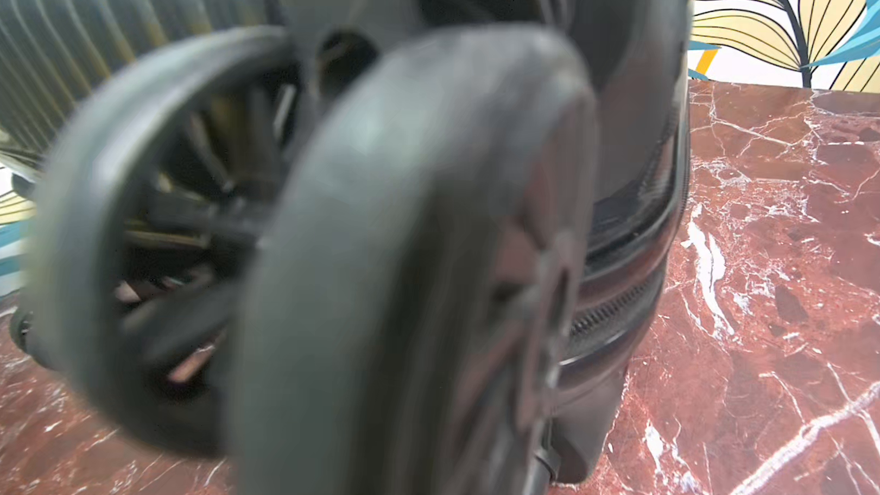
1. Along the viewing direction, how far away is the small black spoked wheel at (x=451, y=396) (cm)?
4.4 cm
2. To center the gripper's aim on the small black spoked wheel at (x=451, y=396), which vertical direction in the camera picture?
Up
